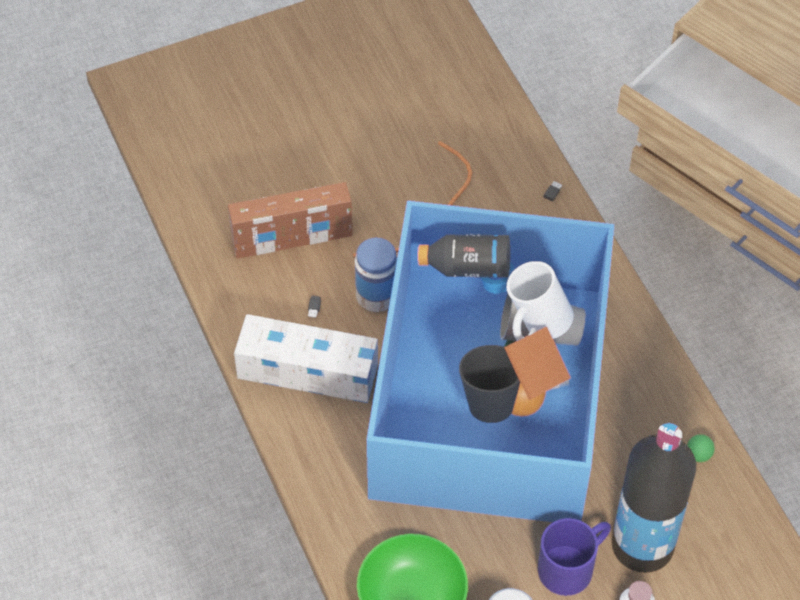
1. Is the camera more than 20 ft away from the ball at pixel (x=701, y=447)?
Nope
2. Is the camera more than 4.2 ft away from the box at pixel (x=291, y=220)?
Yep
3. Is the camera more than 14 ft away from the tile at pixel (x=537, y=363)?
Nope
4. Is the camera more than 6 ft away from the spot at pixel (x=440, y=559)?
Yep
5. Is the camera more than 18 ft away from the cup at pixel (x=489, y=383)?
Nope
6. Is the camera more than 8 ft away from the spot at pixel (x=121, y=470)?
Yep
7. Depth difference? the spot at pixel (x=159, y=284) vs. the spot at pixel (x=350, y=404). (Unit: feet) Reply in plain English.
Approximately 3.0 ft.
